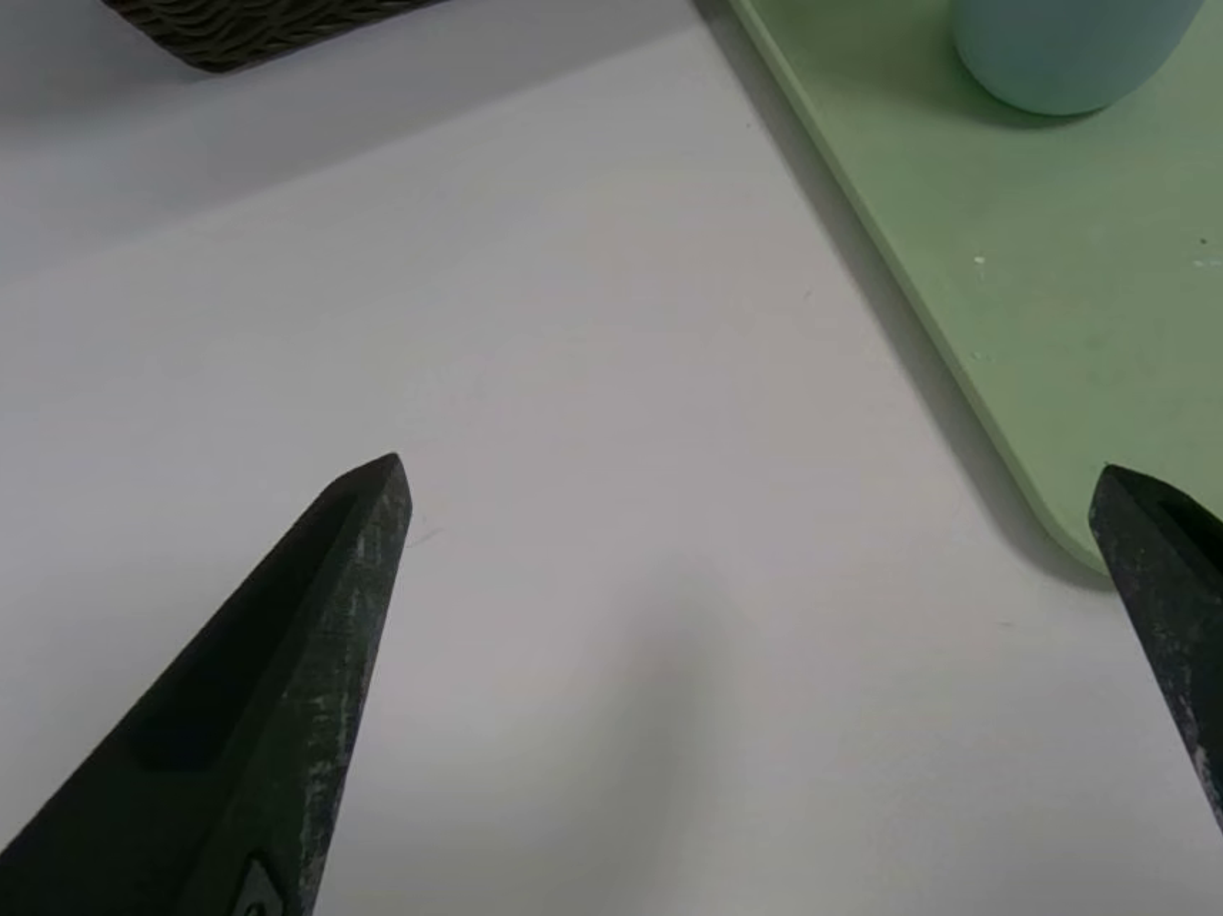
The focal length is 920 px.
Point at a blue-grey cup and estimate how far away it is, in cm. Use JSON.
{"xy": [1061, 54], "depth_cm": 24.7}
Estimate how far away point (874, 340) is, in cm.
25.4
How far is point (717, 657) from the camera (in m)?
0.227
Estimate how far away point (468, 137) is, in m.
0.283
